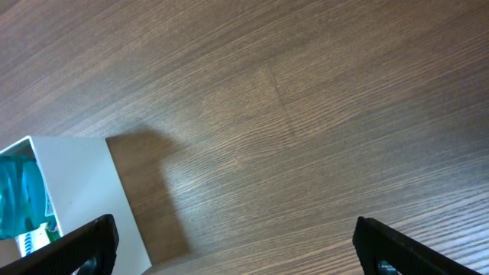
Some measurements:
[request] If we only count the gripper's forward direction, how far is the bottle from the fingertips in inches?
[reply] 4.3 inches
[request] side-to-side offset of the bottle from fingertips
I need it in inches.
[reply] Left: 8.0 inches
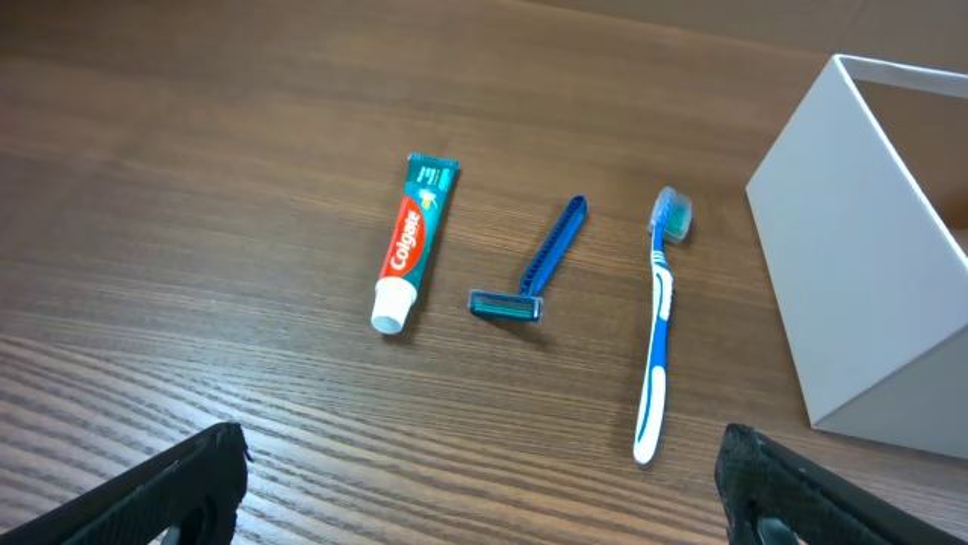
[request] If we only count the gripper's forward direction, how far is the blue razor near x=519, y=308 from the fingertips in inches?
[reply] 6.0 inches
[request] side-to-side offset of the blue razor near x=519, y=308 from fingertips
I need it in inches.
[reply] Right: 0.7 inches
